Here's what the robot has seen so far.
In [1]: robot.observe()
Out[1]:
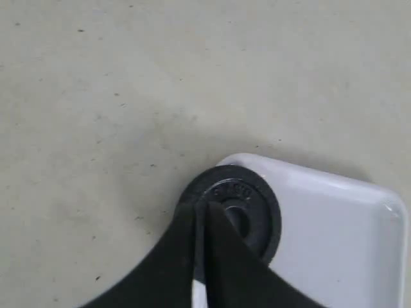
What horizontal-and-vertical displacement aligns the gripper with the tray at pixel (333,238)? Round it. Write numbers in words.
Right: twelve centimetres, then down: eleven centimetres

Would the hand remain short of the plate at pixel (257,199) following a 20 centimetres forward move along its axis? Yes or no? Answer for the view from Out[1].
No

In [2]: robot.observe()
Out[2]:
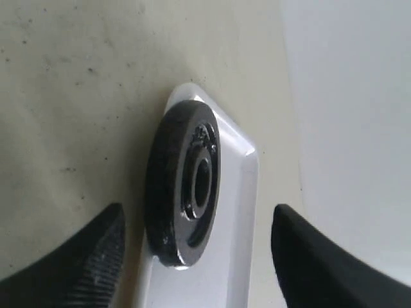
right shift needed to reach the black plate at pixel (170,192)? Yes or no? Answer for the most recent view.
No

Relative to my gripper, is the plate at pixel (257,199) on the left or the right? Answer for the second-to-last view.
Right

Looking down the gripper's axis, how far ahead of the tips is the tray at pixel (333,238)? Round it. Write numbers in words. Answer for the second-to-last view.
Fourteen centimetres

